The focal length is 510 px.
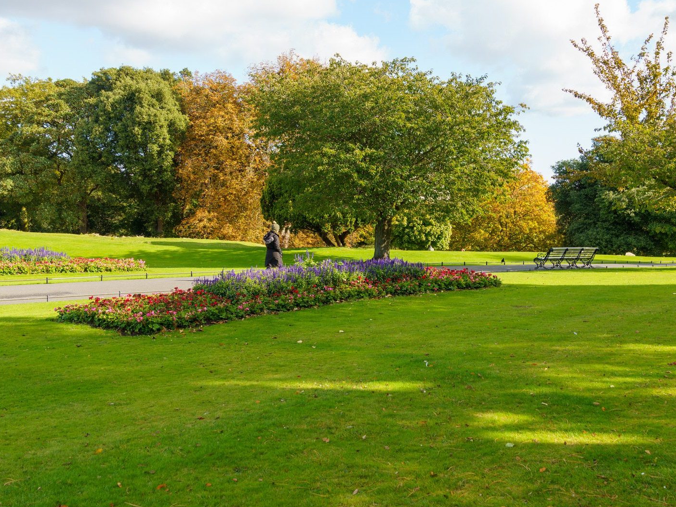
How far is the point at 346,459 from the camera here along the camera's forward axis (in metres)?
4.34

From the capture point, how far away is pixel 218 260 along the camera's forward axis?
94.5 ft

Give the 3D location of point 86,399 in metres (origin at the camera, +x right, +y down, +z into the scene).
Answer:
(-2.97, 1.72, 6.03)

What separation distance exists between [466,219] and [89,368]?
1472 centimetres

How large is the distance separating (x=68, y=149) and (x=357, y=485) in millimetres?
47522

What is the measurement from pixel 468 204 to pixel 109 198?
3468cm

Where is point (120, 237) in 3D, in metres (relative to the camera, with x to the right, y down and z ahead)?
(-14.52, -1.06, 34.23)

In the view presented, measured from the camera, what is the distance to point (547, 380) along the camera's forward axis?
20.5 feet

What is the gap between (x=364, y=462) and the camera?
4.26m

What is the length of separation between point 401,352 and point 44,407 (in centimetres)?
477

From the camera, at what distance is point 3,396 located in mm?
6185

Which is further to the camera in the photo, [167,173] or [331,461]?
[167,173]

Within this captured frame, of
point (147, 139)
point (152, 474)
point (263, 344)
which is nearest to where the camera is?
point (152, 474)

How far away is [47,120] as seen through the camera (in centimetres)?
4257

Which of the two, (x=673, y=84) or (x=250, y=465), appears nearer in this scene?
(x=250, y=465)

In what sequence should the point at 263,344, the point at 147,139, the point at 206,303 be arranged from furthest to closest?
the point at 147,139, the point at 206,303, the point at 263,344

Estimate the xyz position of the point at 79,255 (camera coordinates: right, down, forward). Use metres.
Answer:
(-14.19, 0.13, 28.08)

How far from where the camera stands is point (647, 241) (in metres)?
39.6

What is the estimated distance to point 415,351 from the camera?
7.91 meters

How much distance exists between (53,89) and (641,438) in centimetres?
5089

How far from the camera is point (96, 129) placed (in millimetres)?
39036

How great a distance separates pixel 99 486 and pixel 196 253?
27112 millimetres

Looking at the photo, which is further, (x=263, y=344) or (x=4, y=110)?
(x=4, y=110)
